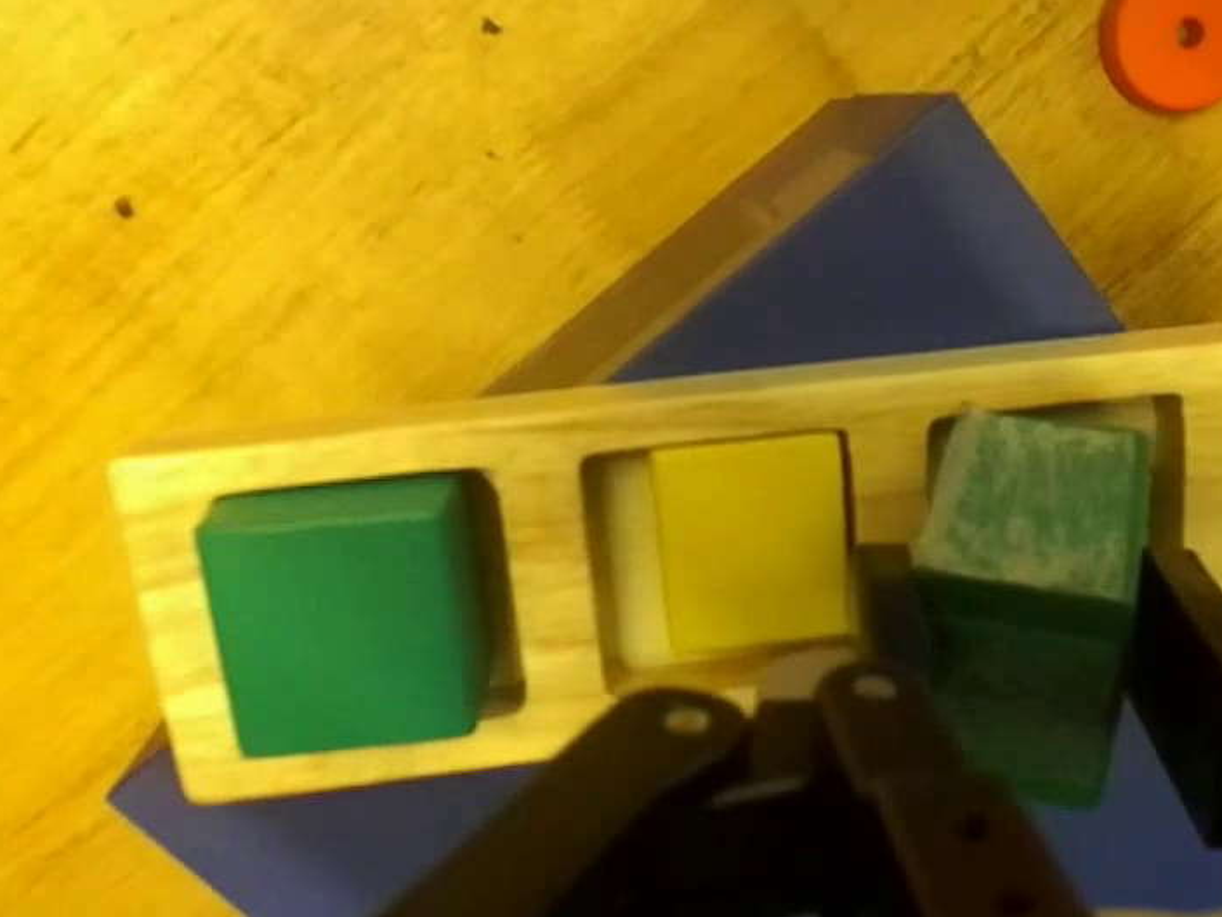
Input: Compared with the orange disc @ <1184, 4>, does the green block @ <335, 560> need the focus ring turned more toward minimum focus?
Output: yes
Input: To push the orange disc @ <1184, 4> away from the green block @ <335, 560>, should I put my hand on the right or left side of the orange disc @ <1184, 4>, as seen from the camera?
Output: left
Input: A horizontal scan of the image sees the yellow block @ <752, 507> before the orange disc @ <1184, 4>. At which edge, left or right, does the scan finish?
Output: right
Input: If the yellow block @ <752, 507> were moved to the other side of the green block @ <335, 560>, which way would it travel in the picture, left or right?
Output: left
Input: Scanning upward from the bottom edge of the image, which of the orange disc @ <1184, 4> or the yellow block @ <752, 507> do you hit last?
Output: the orange disc
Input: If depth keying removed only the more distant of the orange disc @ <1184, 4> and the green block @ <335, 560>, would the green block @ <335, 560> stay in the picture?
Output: yes
